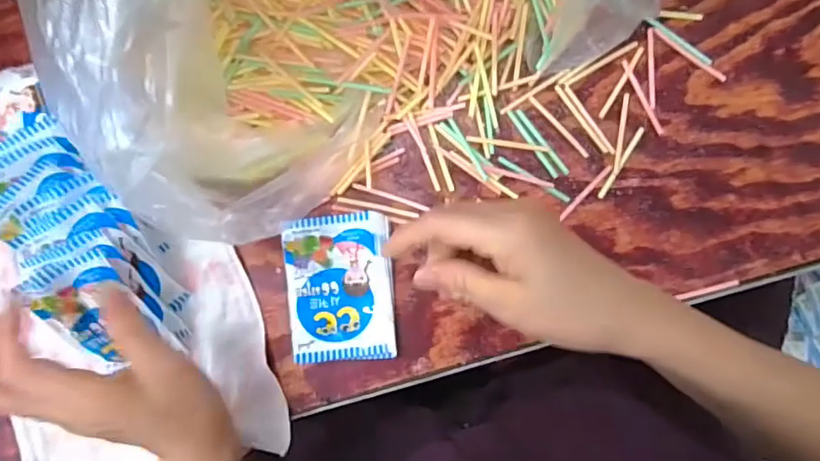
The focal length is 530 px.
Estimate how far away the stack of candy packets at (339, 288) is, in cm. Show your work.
Edge pixels: (340, 214), (340, 361)
True size ≈ 11.0 cm
Size in the image = 361 − 214 = 147 px
Depth = focal length × true size ÷ size in the image = 530 × 11.0 ÷ 147 = 39.7 cm
